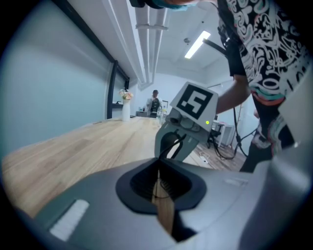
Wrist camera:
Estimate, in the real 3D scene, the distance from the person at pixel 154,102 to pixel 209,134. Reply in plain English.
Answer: 224.1 cm or so.
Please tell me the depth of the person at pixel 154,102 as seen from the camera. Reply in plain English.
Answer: The camera is 225.2 cm from the person at pixel 154,102.
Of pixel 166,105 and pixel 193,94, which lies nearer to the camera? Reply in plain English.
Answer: That would be pixel 193,94.
